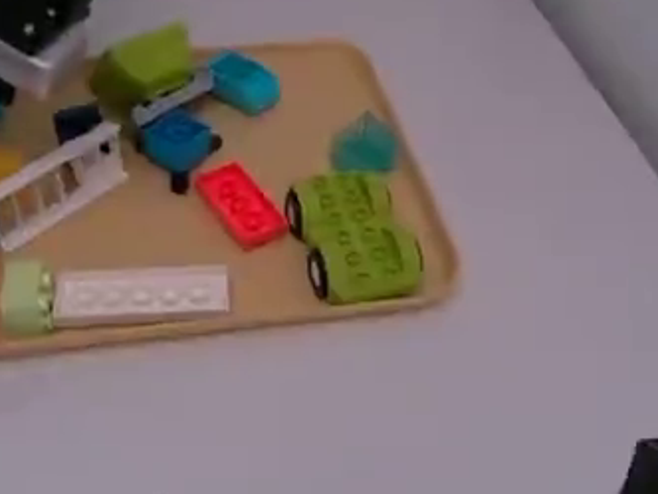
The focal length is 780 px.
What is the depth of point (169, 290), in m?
0.437
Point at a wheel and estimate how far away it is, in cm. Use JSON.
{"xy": [316, 266], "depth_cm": 44.6}
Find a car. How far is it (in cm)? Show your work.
Position in the image: (324, 201)
Endpoints: (288, 218), (386, 184)
Span in the image = √((386 - 288)² + (218 - 184)²) = 104 px
Physical span ≈ 6.3 cm
Depth = focal length · physical span / span in the image = 780 · 6.3 / 104 = 47.2 cm
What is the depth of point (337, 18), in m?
0.674
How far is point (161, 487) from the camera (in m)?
0.368
